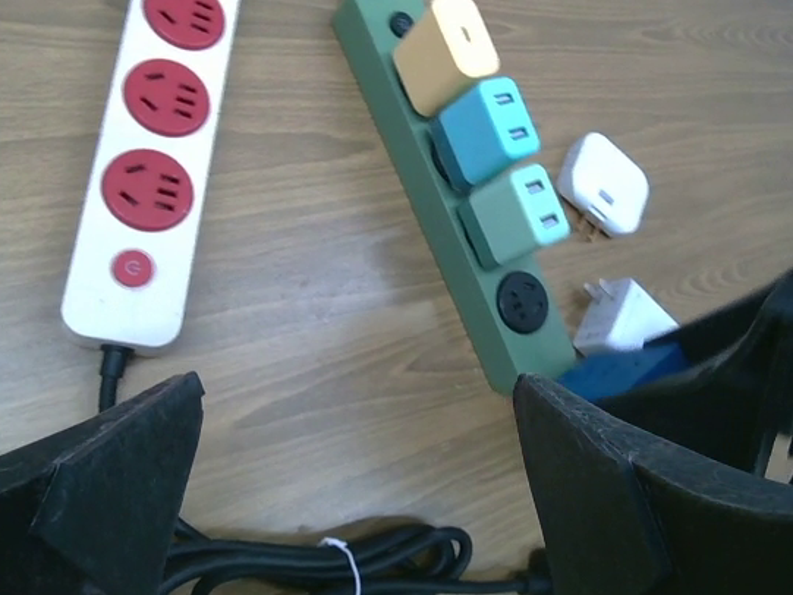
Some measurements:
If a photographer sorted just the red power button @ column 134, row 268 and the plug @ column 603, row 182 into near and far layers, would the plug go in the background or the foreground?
The background

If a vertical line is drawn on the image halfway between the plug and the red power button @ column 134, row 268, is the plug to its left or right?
Right

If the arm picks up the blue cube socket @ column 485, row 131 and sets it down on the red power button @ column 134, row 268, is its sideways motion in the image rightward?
No

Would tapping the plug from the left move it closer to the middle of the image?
No

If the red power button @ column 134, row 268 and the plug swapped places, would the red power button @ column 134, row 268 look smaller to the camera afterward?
Yes

